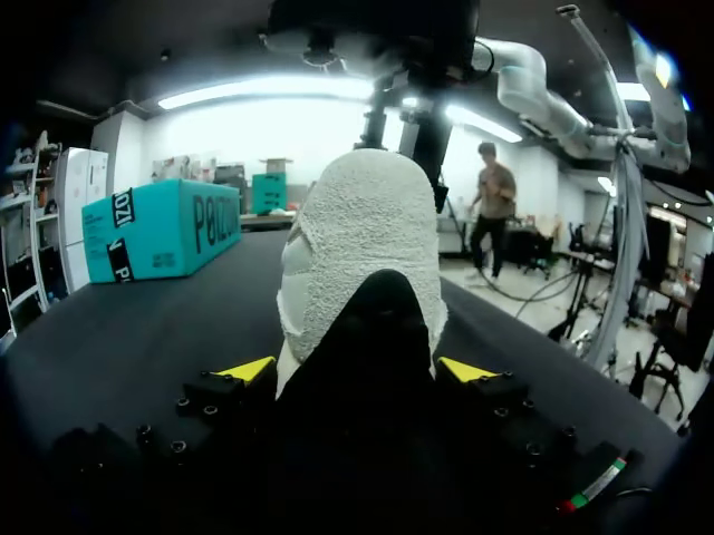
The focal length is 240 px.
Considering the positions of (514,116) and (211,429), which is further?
(514,116)

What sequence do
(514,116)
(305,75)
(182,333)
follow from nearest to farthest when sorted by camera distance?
1. (182,333)
2. (305,75)
3. (514,116)

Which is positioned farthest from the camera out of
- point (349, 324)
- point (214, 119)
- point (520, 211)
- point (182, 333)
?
point (520, 211)

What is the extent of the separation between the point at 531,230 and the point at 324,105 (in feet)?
12.512

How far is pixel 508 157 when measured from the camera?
359.6 centimetres

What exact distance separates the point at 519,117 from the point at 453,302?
13.088 ft

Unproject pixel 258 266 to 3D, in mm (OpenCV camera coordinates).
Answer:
(-168, -11, 373)

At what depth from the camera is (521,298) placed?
219.7cm

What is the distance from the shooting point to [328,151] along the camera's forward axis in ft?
9.427

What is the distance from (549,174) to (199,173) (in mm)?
5892

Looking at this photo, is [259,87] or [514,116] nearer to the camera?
[259,87]

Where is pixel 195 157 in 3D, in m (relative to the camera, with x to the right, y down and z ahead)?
(-2.235, -1.598, 2.390)

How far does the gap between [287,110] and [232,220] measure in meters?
2.944

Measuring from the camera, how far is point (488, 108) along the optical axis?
8.784ft

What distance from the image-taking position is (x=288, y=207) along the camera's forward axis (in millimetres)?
2709

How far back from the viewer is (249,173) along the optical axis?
267.4 cm

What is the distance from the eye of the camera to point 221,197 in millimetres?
463

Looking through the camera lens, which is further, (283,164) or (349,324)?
(283,164)

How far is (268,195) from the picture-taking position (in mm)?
2544

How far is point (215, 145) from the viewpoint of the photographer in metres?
2.431

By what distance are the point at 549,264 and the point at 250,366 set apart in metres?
4.705

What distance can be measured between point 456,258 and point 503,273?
0.951 m

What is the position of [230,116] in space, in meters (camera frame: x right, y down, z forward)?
(-1.754, -2.161, 2.354)
